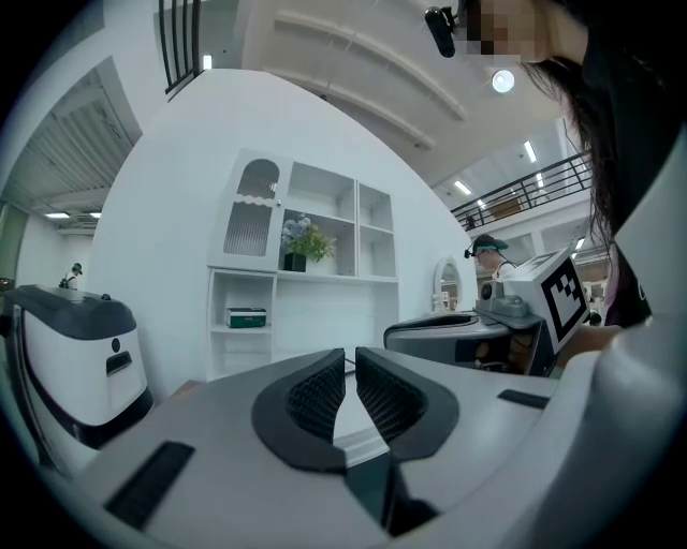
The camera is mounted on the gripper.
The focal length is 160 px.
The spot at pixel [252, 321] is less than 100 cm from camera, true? yep
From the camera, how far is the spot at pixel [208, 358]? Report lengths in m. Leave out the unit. 0.508
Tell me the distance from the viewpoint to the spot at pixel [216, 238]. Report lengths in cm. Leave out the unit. 57.8
